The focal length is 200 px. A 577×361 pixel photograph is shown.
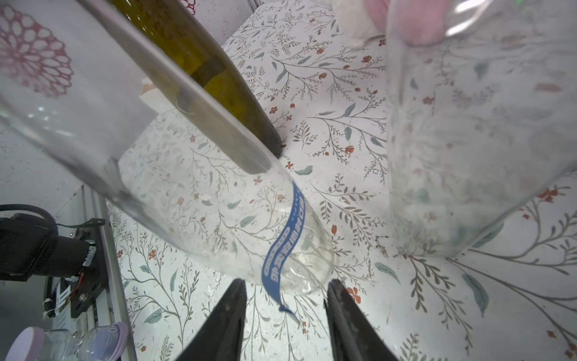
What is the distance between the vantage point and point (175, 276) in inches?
11.79

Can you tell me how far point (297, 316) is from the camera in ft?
0.679

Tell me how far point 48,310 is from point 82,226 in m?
0.147

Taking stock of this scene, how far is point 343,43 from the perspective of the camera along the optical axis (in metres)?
0.383

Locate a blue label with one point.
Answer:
[283,247]

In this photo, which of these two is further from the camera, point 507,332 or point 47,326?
point 47,326

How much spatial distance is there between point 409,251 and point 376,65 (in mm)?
268

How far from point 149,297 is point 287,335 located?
0.744 ft

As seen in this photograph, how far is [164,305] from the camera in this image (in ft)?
0.929

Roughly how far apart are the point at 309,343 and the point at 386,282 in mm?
91

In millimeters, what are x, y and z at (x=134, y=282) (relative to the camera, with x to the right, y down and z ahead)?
(-247, 161, 328)

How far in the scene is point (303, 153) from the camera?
0.302 meters

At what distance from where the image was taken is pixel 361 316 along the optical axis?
0.072m

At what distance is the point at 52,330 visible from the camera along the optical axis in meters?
0.358

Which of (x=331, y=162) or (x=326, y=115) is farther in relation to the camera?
(x=326, y=115)

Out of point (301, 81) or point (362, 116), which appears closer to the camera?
point (362, 116)

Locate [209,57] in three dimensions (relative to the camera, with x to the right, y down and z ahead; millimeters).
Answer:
(-83, -120, 218)

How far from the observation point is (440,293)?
170mm

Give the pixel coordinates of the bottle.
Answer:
(203, 218)
